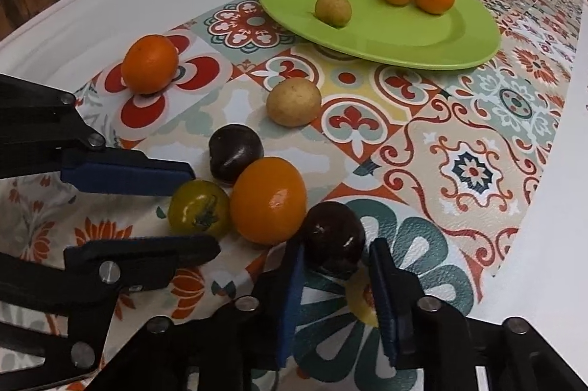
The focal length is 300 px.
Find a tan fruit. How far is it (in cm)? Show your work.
Location: (294, 101)
Opposite edges: (266, 102), (321, 102)
Apparent size = 321 - 266 = 55 px
True size: about 2.9 cm
Depth = focal length * true size / apparent size = 300 * 2.9 / 55 = 15.8 cm
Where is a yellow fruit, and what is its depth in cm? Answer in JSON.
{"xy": [269, 201], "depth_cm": 11.4}
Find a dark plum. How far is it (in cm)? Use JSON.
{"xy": [236, 153], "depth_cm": 13.0}
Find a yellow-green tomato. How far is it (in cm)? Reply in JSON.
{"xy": [199, 208], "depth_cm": 11.2}
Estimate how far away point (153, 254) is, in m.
0.084
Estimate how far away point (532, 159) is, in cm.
17.7
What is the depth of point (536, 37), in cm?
28.9
